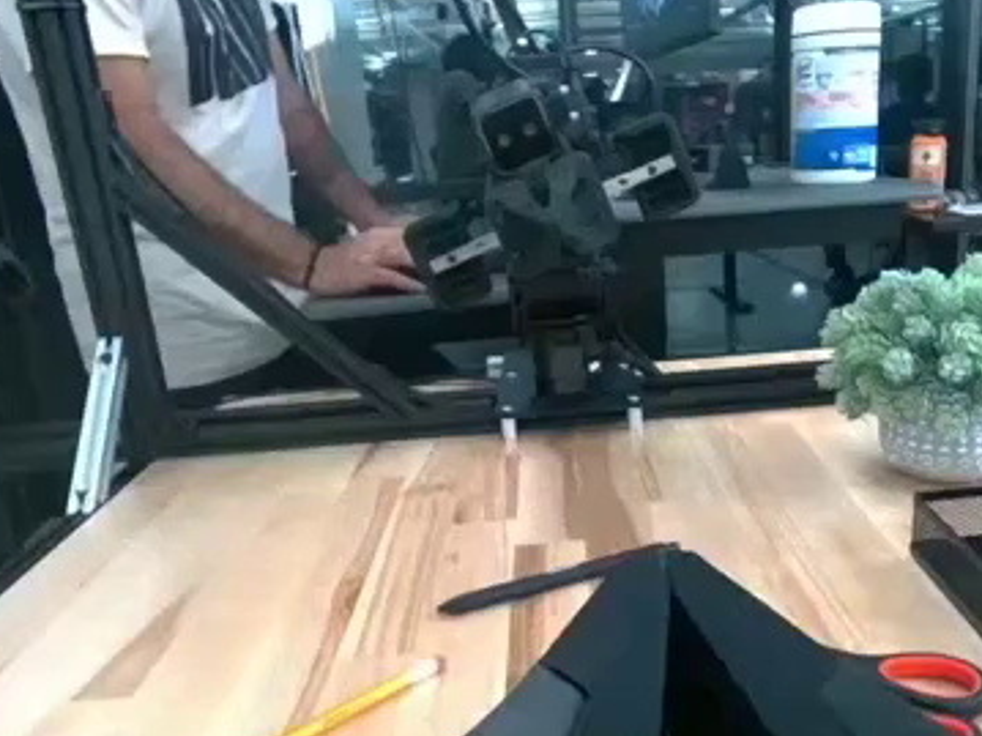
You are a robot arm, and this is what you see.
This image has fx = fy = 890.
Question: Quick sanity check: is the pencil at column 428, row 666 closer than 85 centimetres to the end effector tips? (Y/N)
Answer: Y

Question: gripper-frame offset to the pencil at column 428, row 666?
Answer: left: 8.8 centimetres / down: 19.9 centimetres / forward: 26.3 centimetres

